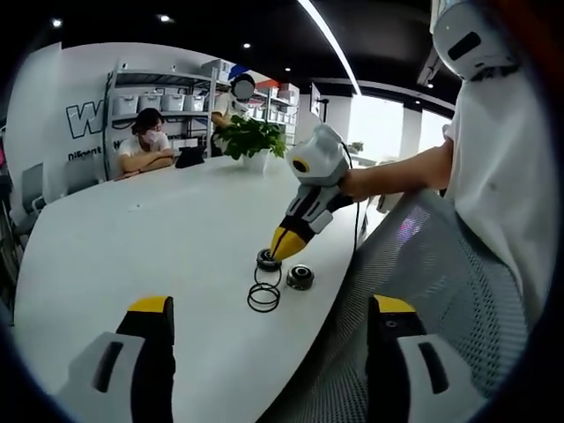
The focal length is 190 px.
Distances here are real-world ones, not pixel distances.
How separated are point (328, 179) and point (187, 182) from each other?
0.663m

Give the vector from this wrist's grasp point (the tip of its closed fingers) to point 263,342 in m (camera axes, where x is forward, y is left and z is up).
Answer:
(0.067, 0.020, -0.093)

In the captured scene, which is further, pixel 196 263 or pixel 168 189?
pixel 168 189

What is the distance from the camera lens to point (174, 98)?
5.631ft

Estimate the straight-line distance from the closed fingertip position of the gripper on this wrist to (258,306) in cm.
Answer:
14.0

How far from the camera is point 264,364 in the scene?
0.508 feet

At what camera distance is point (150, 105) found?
153.2 cm

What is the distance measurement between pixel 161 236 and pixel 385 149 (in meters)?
5.797

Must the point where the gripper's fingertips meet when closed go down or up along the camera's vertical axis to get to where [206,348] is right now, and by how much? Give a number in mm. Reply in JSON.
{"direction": "down", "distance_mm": 96}

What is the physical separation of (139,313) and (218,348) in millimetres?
140

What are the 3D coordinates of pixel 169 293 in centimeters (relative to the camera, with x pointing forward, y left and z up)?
(22.4, 15.9, -11.8)

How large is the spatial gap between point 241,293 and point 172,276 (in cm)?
12.1

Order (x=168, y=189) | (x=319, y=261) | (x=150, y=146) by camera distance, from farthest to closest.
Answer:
(x=150, y=146) → (x=168, y=189) → (x=319, y=261)

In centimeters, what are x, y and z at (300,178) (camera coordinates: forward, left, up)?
(28.1, -3.5, 5.4)

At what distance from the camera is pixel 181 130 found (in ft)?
8.487

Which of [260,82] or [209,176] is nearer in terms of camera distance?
[209,176]

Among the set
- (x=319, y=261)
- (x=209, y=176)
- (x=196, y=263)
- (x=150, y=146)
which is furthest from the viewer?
(x=150, y=146)

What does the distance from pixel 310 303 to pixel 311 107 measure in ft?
6.991

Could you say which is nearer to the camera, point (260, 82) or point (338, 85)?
point (260, 82)

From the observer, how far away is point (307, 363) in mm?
166

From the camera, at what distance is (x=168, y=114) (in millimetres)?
1763

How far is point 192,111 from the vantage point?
6.656 ft

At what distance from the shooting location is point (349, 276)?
1.063ft

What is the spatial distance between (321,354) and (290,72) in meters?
5.597

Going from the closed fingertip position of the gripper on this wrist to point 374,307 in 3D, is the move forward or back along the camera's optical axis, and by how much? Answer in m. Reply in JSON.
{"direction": "back", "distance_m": 0.029}

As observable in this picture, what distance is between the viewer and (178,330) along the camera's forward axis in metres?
0.174

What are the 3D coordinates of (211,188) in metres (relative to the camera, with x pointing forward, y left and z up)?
(0.672, 0.248, 0.097)
